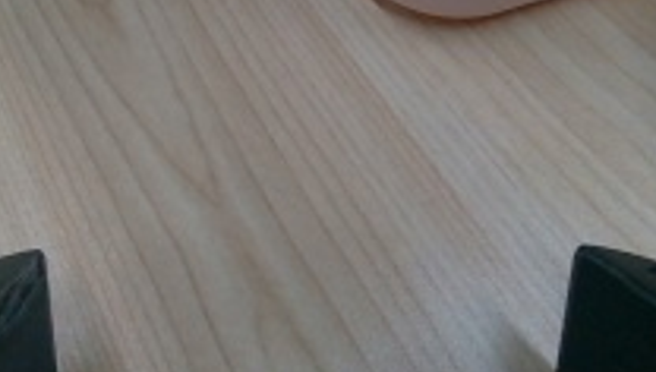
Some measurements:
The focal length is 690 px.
* **nearer item, point (585, 74) vs point (234, 231):** point (234, 231)
* **point (55, 111) camera depth:** 12.4 centimeters
* **point (414, 181) camera range:** 12.3 centimeters
* **dist point (55, 111) to point (446, 115):** 7.2 centimeters
